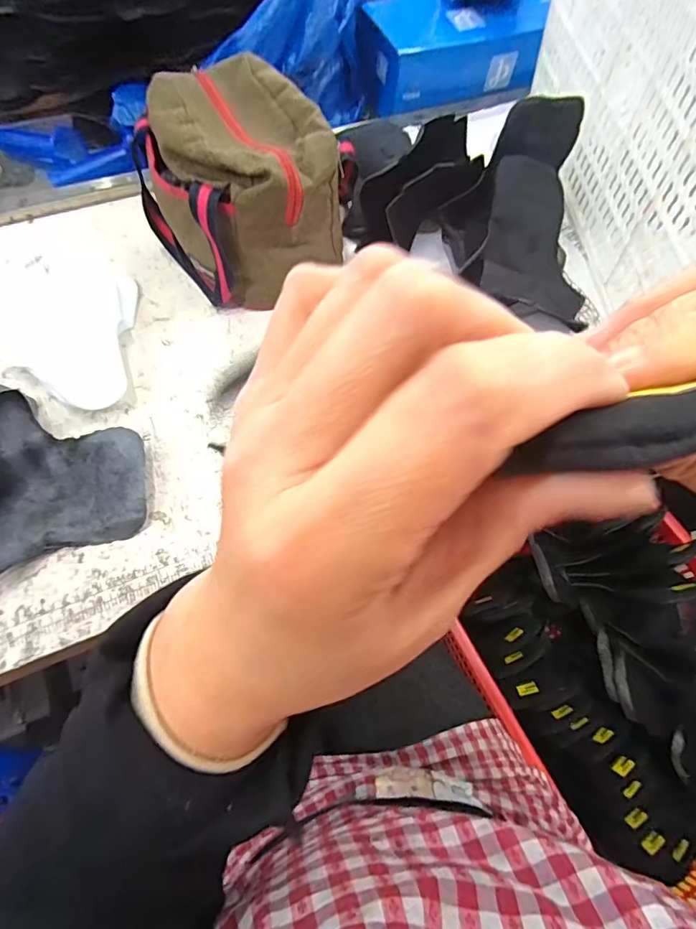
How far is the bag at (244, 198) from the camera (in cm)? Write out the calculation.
Edges: (244, 53), (244, 310)
Real size ≈ 28.6 cm
Size in the image = 310 - 53 = 257 px
Focal length ≈ 500 px
Depth = focal length × real size / size in the image = 500 × 28.6 / 257 = 55.6 cm
